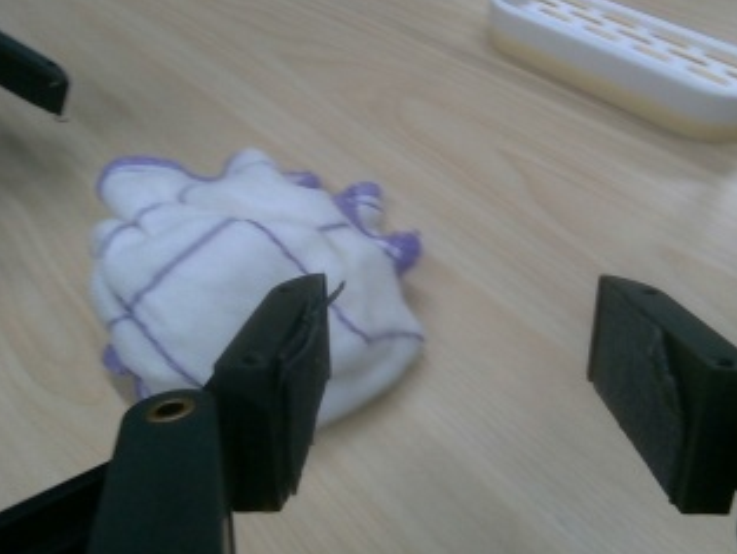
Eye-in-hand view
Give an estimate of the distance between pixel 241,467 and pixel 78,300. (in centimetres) Around 17.6 centimetres
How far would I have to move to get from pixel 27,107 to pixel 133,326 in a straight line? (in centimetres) Around 22.5 centimetres
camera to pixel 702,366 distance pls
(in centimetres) Around 6.5 centimetres
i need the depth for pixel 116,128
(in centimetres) Around 28.5 centimetres
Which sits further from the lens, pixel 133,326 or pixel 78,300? Pixel 78,300
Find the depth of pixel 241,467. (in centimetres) Around 7.1 centimetres
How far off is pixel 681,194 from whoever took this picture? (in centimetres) Around 21.3 centimetres
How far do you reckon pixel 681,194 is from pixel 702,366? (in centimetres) Around 18.1 centimetres
